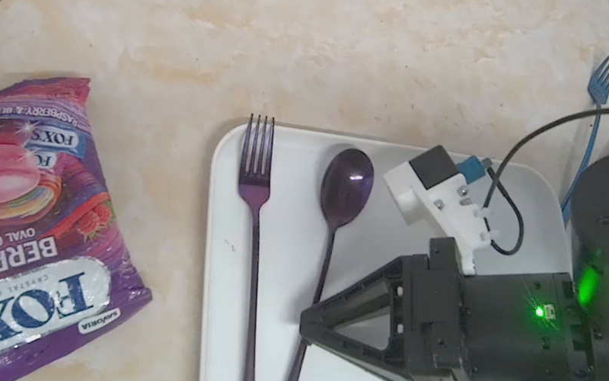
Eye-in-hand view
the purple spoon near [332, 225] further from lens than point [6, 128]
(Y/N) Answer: Y
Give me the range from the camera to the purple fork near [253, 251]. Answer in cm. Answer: 34.1 centimetres
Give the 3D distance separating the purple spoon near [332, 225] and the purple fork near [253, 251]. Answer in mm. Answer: 62 millimetres
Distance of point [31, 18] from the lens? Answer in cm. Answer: 32.4 centimetres
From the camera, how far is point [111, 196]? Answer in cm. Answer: 31.9 centimetres
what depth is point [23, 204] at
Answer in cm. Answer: 27.2 centimetres
